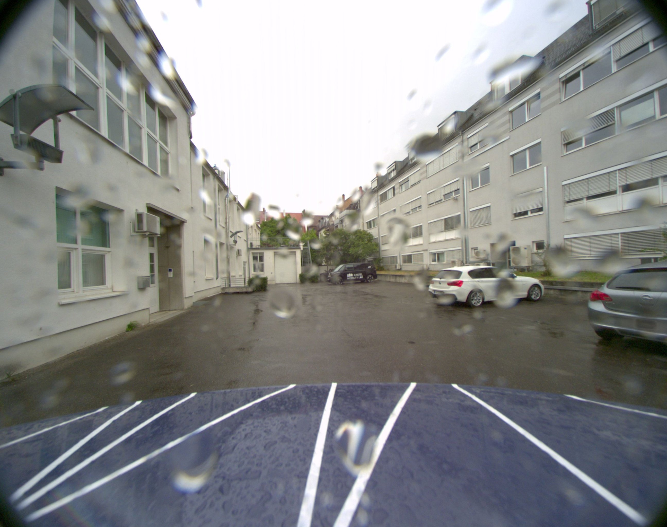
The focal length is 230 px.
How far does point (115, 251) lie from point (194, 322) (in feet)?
9.73

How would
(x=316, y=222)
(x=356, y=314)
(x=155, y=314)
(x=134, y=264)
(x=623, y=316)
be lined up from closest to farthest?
1. (x=623, y=316)
2. (x=134, y=264)
3. (x=356, y=314)
4. (x=155, y=314)
5. (x=316, y=222)

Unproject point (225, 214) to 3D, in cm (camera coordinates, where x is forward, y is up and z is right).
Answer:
(1719, 376, -799)

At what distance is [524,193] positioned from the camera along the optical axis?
15.4 m

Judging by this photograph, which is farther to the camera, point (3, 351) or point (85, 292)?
point (85, 292)

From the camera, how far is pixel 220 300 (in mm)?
12637

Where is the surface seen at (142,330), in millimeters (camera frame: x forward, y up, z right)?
(6609, -1815, -5411)

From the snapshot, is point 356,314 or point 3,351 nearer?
point 3,351

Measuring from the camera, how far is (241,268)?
2242 cm

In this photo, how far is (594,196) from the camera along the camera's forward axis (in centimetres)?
1225

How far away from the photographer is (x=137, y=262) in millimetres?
6461

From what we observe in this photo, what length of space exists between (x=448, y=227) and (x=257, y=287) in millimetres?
18164

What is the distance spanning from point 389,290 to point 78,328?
13866 millimetres

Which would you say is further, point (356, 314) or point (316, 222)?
point (316, 222)

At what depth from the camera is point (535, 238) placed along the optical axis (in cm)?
1483

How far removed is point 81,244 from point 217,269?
9.43m

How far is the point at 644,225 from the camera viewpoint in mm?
10584

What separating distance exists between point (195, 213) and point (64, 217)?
7119 mm

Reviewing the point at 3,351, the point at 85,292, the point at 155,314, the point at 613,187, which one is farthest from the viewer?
the point at 613,187

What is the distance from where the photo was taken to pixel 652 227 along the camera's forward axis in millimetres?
10408

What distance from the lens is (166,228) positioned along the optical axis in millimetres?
8701

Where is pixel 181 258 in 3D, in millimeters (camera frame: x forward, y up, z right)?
(9154, 299, -6008)

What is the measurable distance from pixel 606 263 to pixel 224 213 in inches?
888
